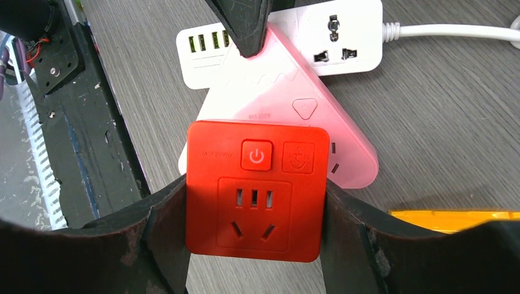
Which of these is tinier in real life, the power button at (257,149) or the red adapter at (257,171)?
power button
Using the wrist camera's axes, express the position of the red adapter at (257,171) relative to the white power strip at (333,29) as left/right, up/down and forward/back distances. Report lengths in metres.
0.051 left, then 0.092 down, then 0.073 back
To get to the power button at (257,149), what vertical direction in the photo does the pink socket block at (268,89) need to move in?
down
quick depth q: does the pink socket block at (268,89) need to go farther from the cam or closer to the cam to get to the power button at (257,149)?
closer
